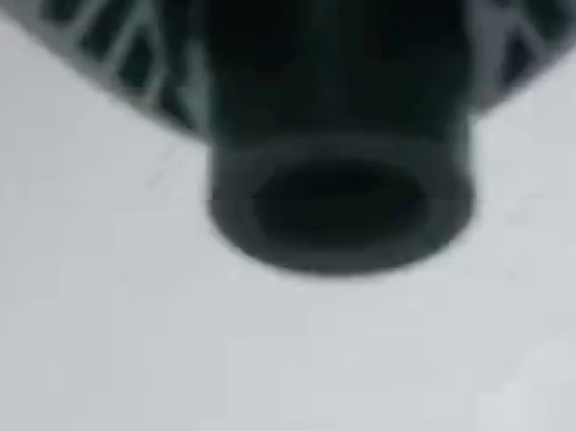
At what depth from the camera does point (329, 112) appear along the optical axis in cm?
6.5

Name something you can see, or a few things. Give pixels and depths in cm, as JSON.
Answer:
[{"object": "held sleeve", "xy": [340, 132], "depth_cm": 6.5}]

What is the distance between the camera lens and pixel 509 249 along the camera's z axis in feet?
0.77

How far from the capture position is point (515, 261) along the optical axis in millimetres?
237

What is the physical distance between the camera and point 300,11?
6.9cm

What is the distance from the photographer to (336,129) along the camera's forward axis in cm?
6.5
